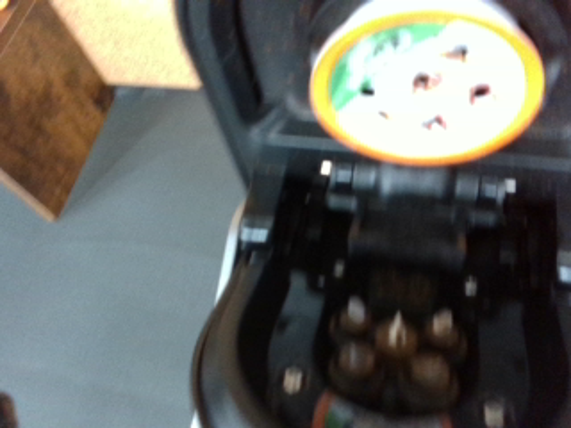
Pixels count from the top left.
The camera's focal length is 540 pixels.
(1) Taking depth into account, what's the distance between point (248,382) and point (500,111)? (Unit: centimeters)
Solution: 8.5
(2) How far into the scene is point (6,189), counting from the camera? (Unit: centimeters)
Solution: 57.5
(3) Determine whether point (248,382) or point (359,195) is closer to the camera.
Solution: point (248,382)
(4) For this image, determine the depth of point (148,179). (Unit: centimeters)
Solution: 54.5
